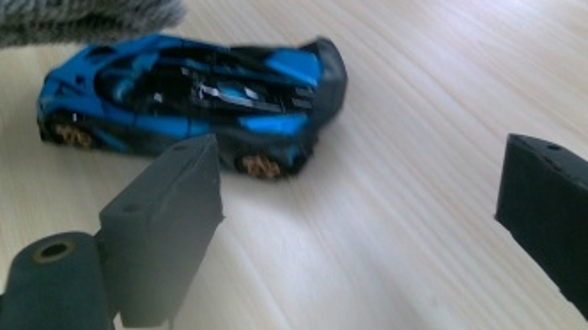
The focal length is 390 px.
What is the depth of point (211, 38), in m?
0.241
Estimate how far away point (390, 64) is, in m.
0.231
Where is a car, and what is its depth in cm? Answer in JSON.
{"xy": [199, 102], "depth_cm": 17.0}
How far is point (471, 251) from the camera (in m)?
0.162
